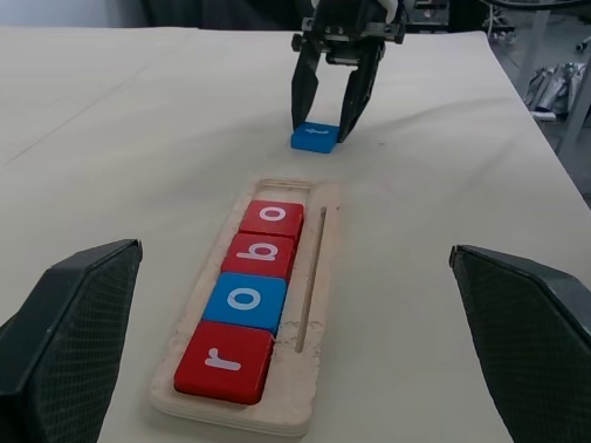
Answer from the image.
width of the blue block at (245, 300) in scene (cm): 3.0
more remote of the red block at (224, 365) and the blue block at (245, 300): blue block
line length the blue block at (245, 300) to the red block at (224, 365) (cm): 3.4
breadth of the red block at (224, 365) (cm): 3.1
